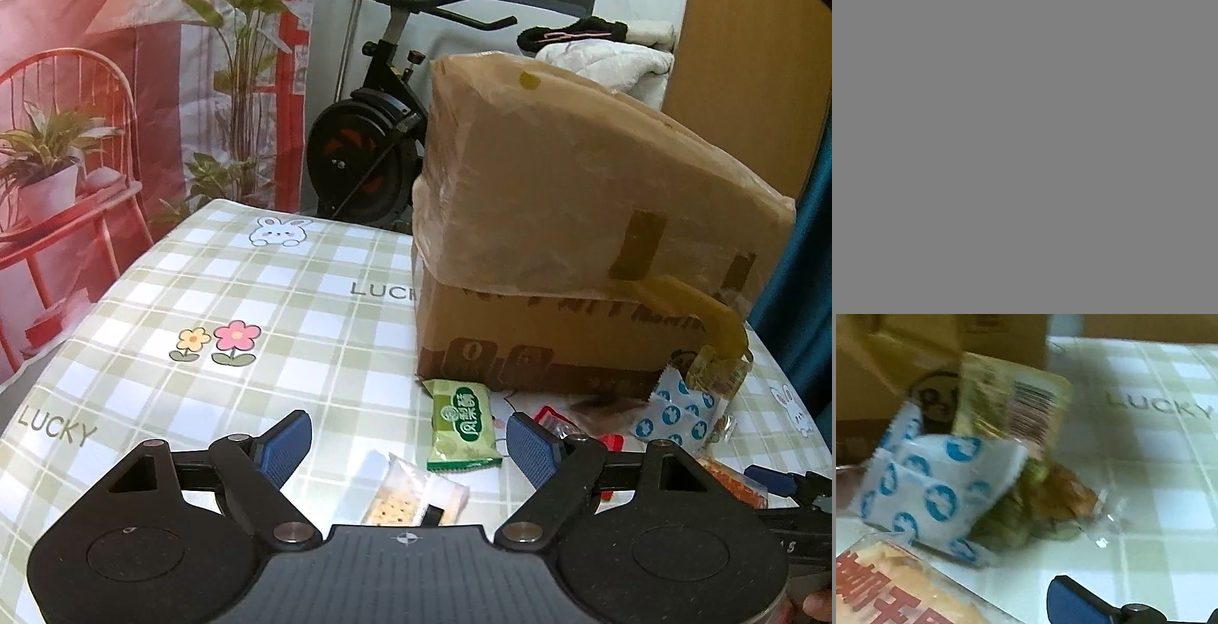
[request] How far off is pixel 942,318 from whoever took this picture?
[reply] 19.8 cm
[request] How far are the yellow-green packet @ 1013,405 and pixel 1027,484 from each other?
[reply] 4.0 cm
[request] Depth of pixel 1036,582 from the viewer?
[reply] 20.1 cm
